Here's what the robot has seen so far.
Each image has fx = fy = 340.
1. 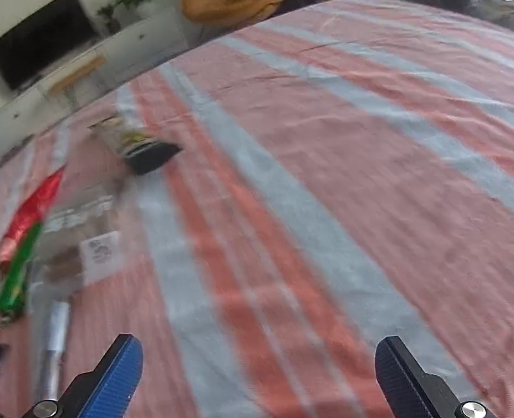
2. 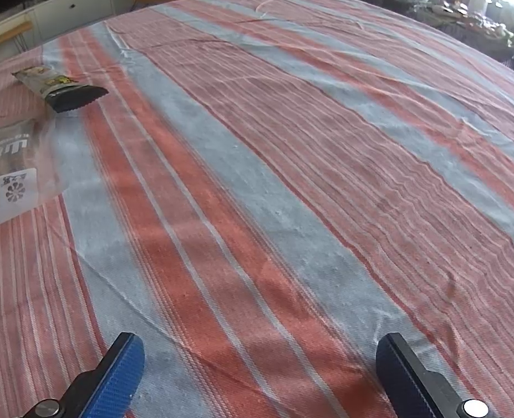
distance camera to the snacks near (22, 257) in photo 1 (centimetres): 22.7
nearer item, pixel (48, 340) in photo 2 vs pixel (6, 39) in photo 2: pixel (48, 340) in photo 2
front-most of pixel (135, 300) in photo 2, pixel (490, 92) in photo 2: pixel (135, 300) in photo 2
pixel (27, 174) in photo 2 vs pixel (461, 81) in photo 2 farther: pixel (461, 81) in photo 2
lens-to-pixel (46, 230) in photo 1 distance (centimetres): 22.0
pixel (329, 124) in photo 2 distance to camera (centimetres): 21.2
